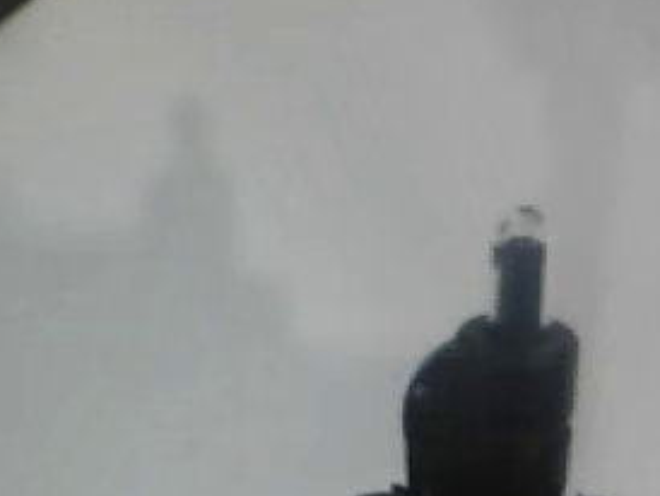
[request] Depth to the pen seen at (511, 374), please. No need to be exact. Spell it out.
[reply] ten centimetres
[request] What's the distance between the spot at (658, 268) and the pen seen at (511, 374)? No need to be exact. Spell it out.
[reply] twelve centimetres
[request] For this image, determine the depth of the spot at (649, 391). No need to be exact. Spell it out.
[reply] twenty-one centimetres
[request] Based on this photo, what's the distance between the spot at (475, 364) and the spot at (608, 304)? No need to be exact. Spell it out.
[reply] eleven centimetres
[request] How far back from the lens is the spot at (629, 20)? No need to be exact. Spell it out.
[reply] twenty-one centimetres
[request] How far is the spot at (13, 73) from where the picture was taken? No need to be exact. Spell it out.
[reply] twenty-three centimetres
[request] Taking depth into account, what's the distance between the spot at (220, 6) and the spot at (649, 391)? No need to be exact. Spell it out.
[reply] eleven centimetres
